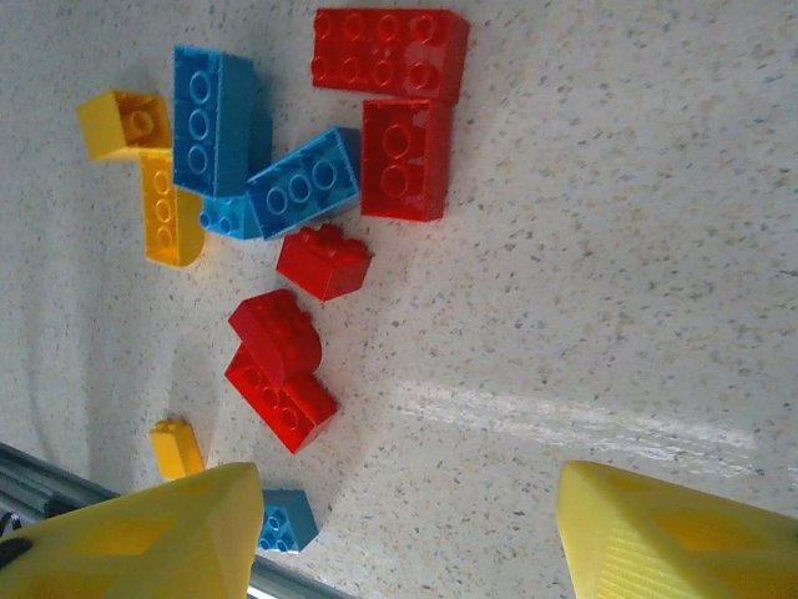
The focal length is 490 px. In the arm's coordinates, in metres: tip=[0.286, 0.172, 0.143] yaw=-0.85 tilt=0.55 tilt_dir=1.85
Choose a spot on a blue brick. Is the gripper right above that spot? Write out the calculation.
Blue brick: at (308, 186)
Going straight down, the gripper lands at: (560, 321)
Gap right in the image ~ -0.111 m
Gap up in the image ~ 0.057 m
Image right, in the arm's axes = (cos(yaw), sin(yaw)) = (cos(-0.85), sin(-0.85)) = (0.660, -0.751)
Image up, in the arm's axes = (-sin(yaw), cos(yaw)) = (0.751, 0.660)
Move = gap right * image right + gap up * image up = -0.111 * (0.660, -0.751) + 0.057 * (0.751, 0.660) = (-0.030, 0.121) m
Target = tip + move = (0.286, 0.172) + (-0.030, 0.121) = (0.256, 0.293) m
Length of the move = sqrt((-0.030)**2 + 0.121**2) = 0.125 m
Lined up (within 0.02 m)? 0.125 >= 0.02, so no
